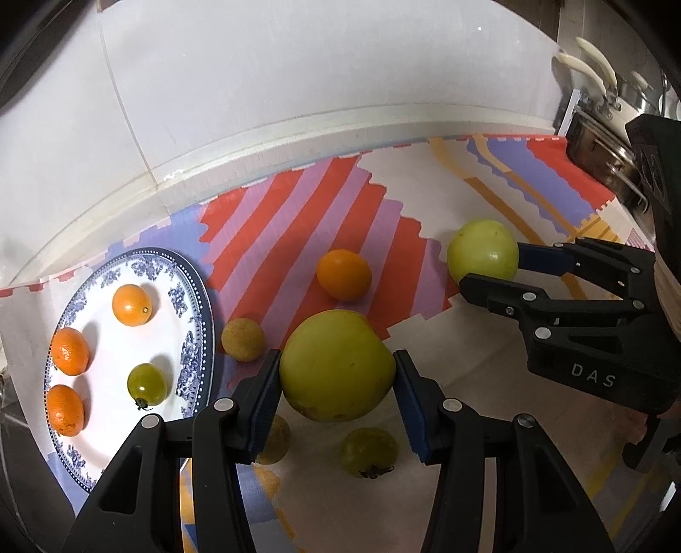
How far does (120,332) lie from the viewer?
157 mm

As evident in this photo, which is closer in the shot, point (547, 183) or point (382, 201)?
point (382, 201)

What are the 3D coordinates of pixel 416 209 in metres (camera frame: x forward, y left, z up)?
(0.222, -0.072, 0.072)

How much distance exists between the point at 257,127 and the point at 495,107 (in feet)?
1.16

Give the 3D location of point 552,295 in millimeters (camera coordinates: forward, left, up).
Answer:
(169, -185, -6)

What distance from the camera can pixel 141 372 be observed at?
12.0 centimetres

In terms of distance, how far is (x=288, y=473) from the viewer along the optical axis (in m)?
0.12

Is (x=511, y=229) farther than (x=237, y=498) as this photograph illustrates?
Yes

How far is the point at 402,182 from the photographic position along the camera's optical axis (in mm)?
244

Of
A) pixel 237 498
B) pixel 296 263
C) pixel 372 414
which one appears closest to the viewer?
pixel 237 498

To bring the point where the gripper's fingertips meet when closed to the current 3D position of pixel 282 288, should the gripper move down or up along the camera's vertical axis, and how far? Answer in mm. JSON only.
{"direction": "up", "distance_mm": 35}

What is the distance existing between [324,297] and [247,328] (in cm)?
5.6

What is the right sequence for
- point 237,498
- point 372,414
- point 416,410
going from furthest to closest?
point 372,414
point 416,410
point 237,498

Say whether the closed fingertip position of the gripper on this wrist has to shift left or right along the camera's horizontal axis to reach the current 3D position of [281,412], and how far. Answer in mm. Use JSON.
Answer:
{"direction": "left", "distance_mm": 31}

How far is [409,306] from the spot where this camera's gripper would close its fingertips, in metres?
0.07

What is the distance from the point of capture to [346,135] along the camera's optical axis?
0.780 feet

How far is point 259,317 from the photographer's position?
167 mm

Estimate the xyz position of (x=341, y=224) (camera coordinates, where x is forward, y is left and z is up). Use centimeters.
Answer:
(21.2, -0.4, 5.4)

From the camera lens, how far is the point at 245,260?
193 millimetres

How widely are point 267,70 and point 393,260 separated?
20.0cm

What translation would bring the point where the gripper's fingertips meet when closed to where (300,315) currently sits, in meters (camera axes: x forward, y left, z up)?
(0.037, 0.023, 0.018)

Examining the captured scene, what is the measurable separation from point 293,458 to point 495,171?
36.7 centimetres

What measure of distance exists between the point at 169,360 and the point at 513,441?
0.620 feet

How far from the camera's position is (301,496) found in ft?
0.35

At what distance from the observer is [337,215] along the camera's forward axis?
8.58 inches

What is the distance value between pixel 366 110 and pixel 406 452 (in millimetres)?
305

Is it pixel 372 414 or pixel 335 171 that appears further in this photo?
pixel 335 171
